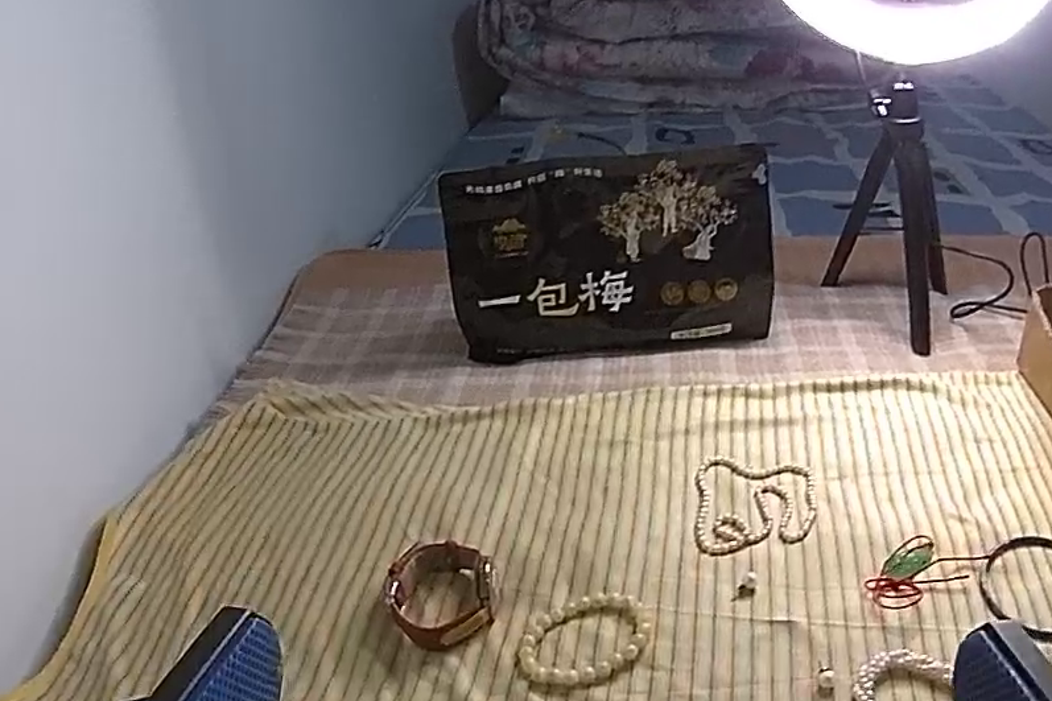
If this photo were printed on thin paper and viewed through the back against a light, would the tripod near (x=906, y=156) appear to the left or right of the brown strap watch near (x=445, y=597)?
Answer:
Left.
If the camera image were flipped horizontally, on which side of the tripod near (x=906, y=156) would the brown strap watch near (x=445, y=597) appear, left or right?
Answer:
Right.
